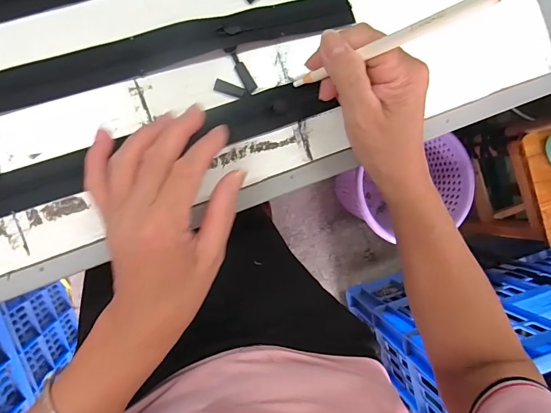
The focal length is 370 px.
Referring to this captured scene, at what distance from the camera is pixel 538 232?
743 mm

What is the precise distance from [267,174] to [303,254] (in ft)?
2.492

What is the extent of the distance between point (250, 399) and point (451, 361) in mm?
179

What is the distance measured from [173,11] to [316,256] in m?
0.859

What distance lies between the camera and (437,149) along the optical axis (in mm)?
883

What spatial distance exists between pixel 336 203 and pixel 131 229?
88.9 centimetres

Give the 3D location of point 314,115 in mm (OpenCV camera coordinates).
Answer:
(33, -77, 311)

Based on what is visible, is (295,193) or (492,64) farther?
(295,193)

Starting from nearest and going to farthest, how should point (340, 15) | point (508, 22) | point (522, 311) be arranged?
point (340, 15) → point (508, 22) → point (522, 311)

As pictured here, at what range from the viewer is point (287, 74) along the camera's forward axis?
1.002ft

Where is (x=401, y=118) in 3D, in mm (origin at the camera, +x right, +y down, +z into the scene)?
(85, -60, 252)

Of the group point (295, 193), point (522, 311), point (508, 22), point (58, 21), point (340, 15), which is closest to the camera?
point (58, 21)

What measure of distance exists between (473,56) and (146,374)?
0.383 m

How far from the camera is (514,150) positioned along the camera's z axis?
0.721m

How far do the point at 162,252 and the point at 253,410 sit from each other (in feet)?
0.588

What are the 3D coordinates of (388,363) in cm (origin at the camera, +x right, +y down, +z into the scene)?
(25.2, 34.8, 85.3)

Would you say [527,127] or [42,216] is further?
[527,127]

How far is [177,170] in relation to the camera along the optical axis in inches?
9.27

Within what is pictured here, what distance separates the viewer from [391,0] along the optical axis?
12.28 inches

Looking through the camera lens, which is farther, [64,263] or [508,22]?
[508,22]

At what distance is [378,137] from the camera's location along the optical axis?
0.258 metres

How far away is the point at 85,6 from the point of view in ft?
0.905

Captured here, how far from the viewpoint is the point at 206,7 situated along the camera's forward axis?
0.287m
